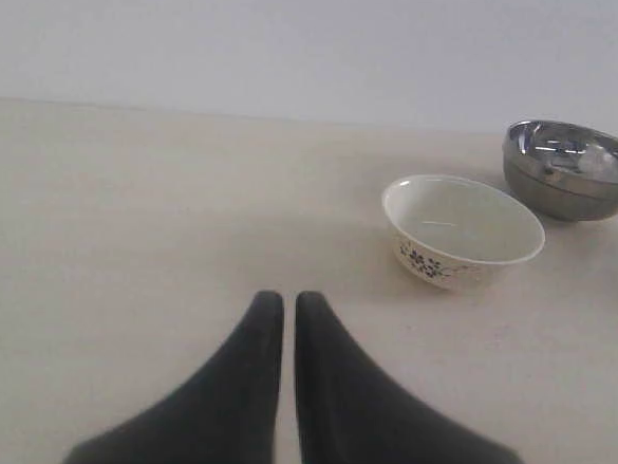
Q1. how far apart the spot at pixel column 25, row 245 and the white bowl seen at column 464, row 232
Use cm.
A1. 37.4

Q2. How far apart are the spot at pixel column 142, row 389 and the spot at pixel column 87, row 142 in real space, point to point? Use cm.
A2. 36.3

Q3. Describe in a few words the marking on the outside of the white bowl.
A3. Dark floral pattern

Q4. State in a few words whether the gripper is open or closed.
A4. Nearly closed, with a narrow gap

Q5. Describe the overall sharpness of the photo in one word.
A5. Soft

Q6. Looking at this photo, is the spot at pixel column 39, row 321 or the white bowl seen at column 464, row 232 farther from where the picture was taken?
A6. white bowl seen at column 464, row 232

